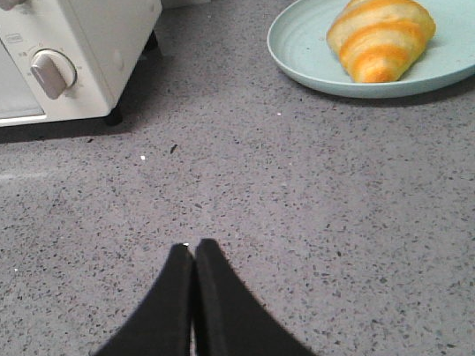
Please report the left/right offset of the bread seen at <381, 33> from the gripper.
150 mm to the right
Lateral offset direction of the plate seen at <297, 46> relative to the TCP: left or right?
Right
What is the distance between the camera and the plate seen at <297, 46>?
Approximately 434 mm
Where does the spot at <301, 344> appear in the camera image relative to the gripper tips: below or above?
Below
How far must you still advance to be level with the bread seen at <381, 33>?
Approximately 256 mm
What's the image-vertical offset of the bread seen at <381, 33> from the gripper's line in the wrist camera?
41 mm up
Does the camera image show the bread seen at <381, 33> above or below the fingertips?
Above
